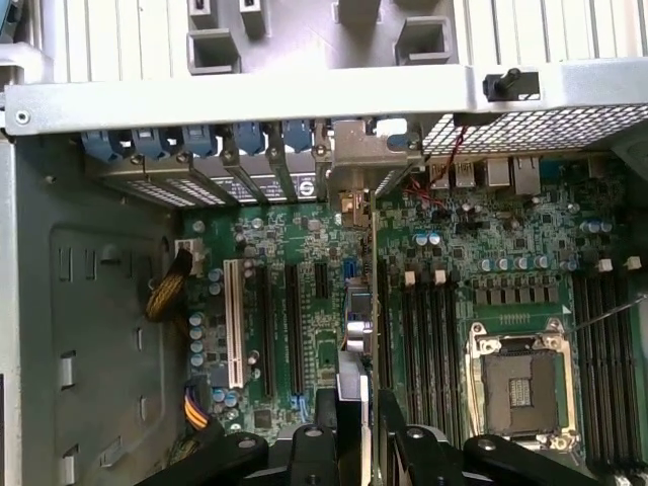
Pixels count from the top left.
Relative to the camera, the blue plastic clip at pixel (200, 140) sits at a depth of 0.16 m.
